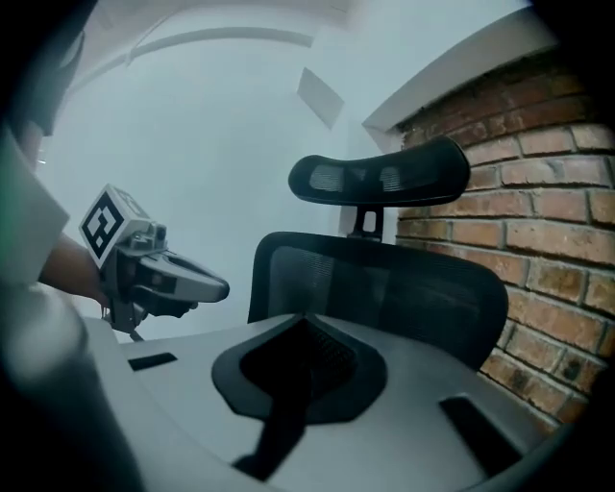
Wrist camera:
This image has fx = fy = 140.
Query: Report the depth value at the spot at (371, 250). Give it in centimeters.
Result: 25.6 cm
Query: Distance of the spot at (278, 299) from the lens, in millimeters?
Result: 375 mm
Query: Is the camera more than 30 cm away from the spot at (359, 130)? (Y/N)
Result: Y
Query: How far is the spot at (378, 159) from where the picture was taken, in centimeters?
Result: 25.8 cm
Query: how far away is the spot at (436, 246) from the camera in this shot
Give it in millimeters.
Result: 282 mm
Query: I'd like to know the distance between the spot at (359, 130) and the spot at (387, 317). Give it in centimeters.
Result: 52.6 cm
